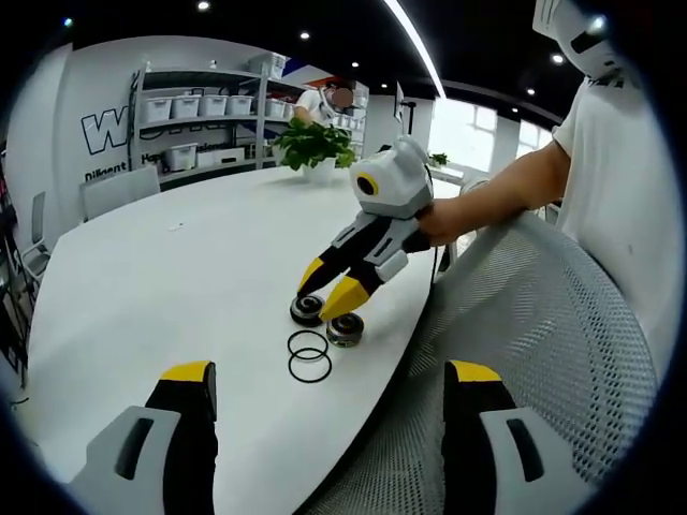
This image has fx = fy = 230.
Identify the one closer to the camera: the spot at pixel (437, 122) or the potted plant at pixel (318, 145).
Answer: The potted plant at pixel (318, 145)
Out of the spot at pixel (415, 432) and the spot at pixel (491, 144), which is closer in?
Answer: The spot at pixel (415, 432)
Please estimate how far the potted plant at pixel (318, 145) lies from the spot at pixel (423, 252). No need to be exact.
Answer: 0.7 metres
